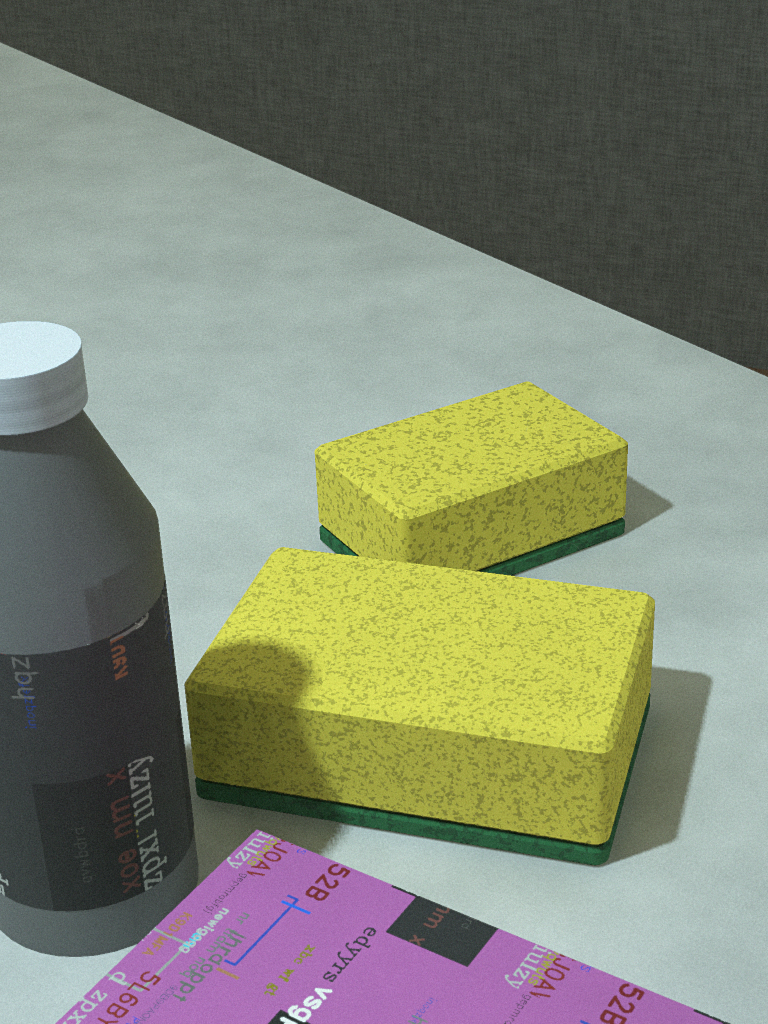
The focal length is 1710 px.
Camera distance of the sponge located at (427, 702)? I need it in cm. Answer: 44.0
Length of the straight line joining the spot at (94, 619) and the sponge located at (427, 702)? I need it in cm. Answer: 10.2
How far does the spot at (348, 544) sit from the spot at (65, 989)? I need it in cm. Answer: 20.0
The spot at (65, 989) or the spot at (172, 219): which one is nearer the camera? Answer: spot at (65, 989)
I wonder if the spot at (348, 544) is further away from the camera than the spot at (495, 769). Answer: Yes.
Guess how far the spot at (94, 619) is from the lens. I need it in cm. Answer: 37.6
Now determine: the spot at (491, 915) or the spot at (10, 609), which is farther from the camera? Answer: spot at (491, 915)
Measure the straight-line distance from the spot at (10, 609) to the spot at (495, 769). I need it in cm. Answer: 13.4
